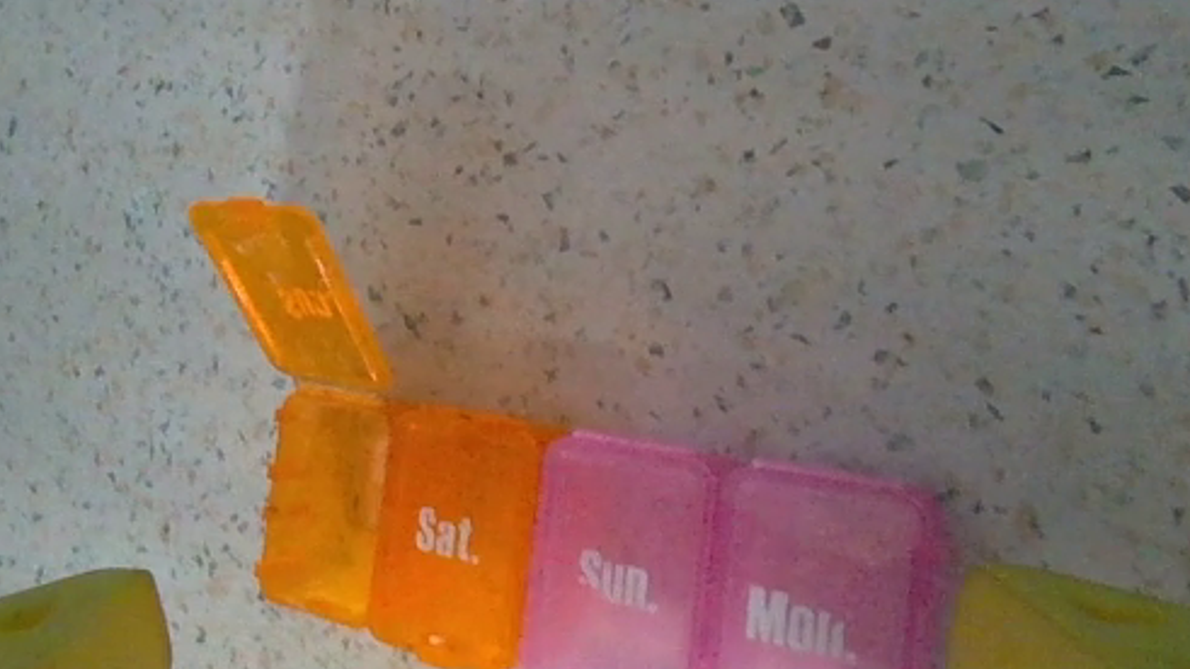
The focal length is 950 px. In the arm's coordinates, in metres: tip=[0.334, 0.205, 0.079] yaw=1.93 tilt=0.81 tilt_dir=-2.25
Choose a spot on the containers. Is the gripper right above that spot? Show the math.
Containers: at (599, 582)
Going straight down, the gripper lands at: (713, 569)
Error right in the picture ~ -0.018 m
Error up in the picture ~ -0.003 m
Picture right, in the arm's axes = (cos(yaw), sin(yaw)) = (cos(1.93), sin(1.93)) = (-0.352, 0.936)
Picture up, in the arm's axes = (-sin(yaw), cos(yaw)) = (-0.936, -0.352)
Move = error right * picture right + error up * picture up = -0.018 * (-0.352, 0.936) + (-0.003) * (-0.936, -0.352) = (0.009, -0.016) m
New position = tip + move = (0.334, 0.205) + (0.009, -0.016) = (0.343, 0.189) m
Length of the move = sqrt(0.009**2 + (-0.016)**2) = 0.018 m
Lined up (within 0.02 m)? 0.018 < 0.02, so yes
